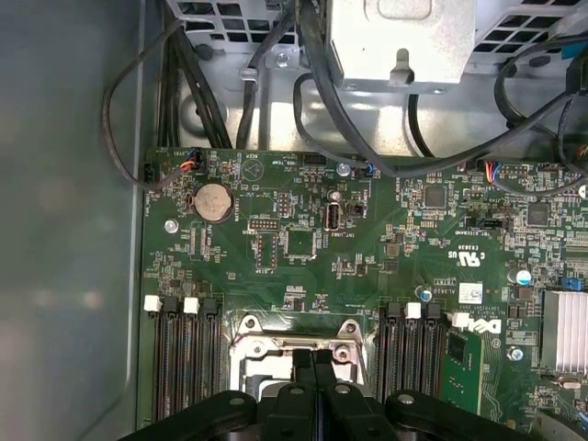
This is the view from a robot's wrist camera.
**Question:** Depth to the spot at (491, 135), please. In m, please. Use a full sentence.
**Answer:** The camera's distance to the spot at (491, 135) comes out to 0.216 m.

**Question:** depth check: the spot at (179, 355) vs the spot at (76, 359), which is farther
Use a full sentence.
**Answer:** Between the spot at (179, 355) and the spot at (76, 359), the greater distance from the camera belongs to the spot at (179, 355).

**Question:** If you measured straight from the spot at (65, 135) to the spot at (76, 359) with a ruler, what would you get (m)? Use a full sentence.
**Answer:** Taking depth into account, the spot at (65, 135) and the spot at (76, 359) are 0.091 m apart.

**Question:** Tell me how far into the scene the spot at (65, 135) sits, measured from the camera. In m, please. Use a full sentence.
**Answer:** The depth of the spot at (65, 135) is 0.137 m.

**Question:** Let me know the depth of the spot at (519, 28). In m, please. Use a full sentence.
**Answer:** Looking through the camera, the spot at (519, 28) is about 0.180 m away.

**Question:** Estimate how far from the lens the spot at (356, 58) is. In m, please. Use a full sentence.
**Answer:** The camera's distance to the spot at (356, 58) comes out to 0.121 m.

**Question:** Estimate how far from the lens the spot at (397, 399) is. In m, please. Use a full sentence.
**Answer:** Relative to the camera, the spot at (397, 399) sits at a depth of 0.109 m.

